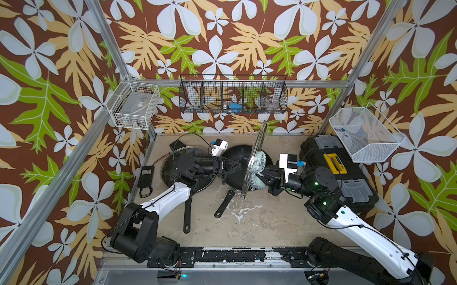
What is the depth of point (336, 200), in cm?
51.7
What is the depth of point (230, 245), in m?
0.795
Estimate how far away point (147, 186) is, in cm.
95.8
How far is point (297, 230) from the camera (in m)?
0.837
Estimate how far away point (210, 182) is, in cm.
89.7
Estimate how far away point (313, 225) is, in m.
0.849
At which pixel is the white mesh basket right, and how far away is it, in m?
(368, 136), 0.834 m
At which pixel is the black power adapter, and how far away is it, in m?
(146, 177), 1.000 m
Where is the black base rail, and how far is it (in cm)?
(297, 257), 75.7 cm
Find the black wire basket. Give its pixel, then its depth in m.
(224, 94), 0.992 m
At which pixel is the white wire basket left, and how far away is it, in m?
(134, 105), 0.873 m
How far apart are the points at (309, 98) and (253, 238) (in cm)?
85.0
